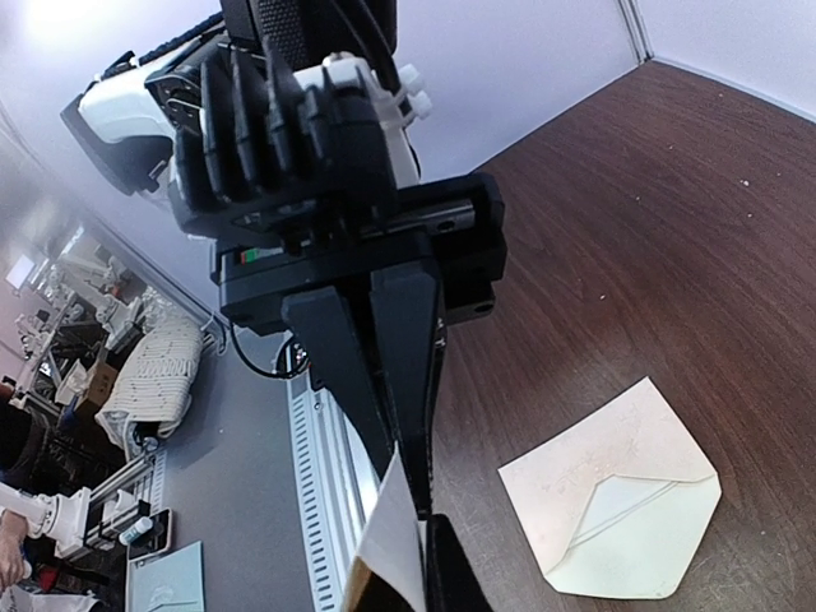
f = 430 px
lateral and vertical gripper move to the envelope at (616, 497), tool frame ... 161 mm to the right, 177 mm down
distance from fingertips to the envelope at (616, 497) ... 282 mm
